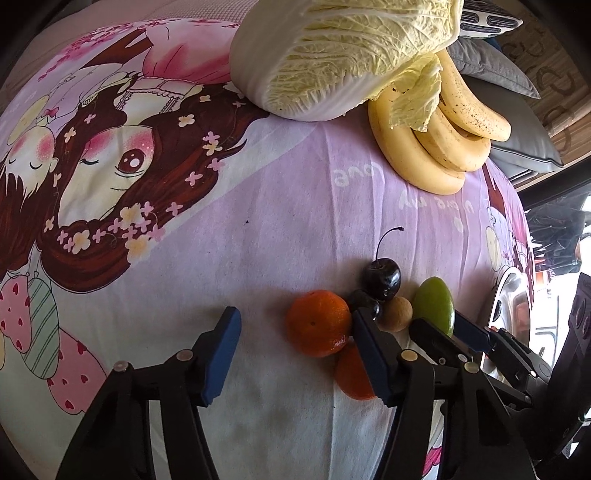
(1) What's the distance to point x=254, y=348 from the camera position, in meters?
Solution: 0.120 m
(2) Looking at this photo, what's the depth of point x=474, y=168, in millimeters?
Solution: 167 mm
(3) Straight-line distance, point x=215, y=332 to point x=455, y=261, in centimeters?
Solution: 22.1 cm
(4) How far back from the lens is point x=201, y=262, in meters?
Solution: 0.120 m
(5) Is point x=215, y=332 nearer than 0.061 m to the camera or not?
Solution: no
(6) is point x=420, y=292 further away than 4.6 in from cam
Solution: yes
